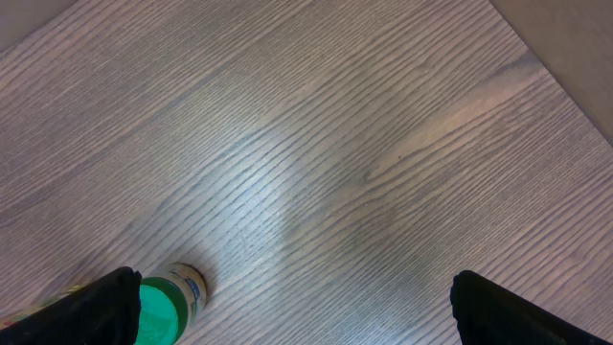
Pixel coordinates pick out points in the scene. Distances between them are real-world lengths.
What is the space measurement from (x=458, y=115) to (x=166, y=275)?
36.6cm

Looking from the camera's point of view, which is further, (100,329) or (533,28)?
(533,28)

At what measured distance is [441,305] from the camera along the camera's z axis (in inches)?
13.83

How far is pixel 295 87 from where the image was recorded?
366 millimetres

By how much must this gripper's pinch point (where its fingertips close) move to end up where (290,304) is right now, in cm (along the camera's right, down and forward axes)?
(-1.4, 11.5, 25.3)

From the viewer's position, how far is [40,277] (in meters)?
0.344

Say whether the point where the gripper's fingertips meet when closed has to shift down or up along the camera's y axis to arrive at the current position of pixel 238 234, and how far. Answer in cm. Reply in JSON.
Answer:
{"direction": "down", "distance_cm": 3.7}

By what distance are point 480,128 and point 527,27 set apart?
0.143m

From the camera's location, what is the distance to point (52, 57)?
0.363 m

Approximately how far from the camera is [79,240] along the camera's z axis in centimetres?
34.8

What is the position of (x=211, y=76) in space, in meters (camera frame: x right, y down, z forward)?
(-0.109, -0.112, 0.365)

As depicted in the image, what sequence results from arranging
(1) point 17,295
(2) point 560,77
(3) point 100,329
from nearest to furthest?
(3) point 100,329, (1) point 17,295, (2) point 560,77

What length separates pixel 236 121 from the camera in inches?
14.23

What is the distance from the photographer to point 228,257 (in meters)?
0.350

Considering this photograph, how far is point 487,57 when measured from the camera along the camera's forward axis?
37.4 centimetres

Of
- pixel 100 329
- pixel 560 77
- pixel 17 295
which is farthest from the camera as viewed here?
pixel 560 77

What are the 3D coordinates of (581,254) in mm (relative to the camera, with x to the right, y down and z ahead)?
(324, 97, 359)

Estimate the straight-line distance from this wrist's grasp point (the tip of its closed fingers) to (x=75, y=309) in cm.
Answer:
5.7

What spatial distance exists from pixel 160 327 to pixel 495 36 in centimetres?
47.6

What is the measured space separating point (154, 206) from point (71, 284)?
0.412 feet

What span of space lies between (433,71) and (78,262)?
46.7 centimetres

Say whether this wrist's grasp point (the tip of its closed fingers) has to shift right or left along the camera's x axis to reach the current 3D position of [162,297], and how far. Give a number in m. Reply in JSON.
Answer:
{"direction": "left", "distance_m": 0.119}

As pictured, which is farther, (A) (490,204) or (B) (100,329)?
(A) (490,204)

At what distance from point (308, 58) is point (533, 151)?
290mm

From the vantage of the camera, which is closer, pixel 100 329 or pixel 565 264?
pixel 100 329

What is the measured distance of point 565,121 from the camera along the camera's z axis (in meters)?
0.370

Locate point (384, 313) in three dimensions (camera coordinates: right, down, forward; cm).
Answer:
(9.1, 16.1, 34.9)
